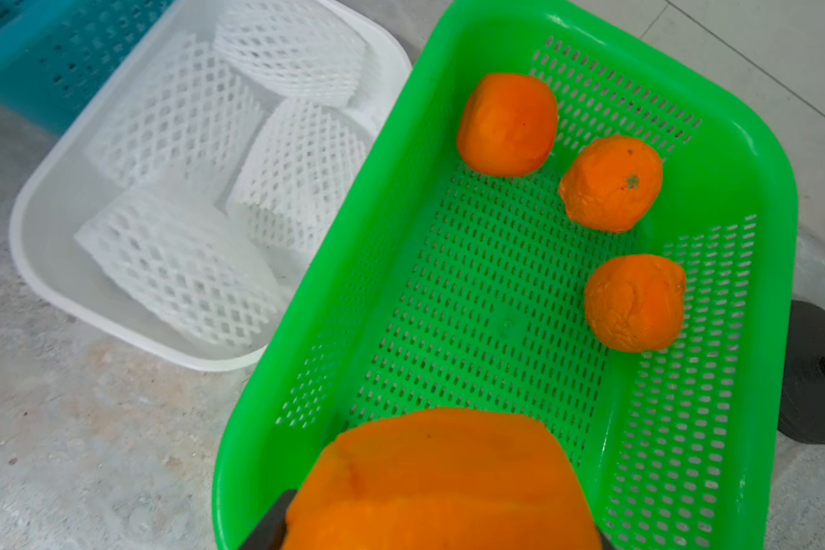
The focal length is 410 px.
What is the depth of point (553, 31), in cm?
29.2
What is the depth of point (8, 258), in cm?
27.1
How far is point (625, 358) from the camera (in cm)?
32.4
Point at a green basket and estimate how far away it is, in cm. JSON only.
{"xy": [434, 312], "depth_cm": 31.3}
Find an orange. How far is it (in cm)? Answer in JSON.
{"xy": [507, 128], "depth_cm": 29.2}
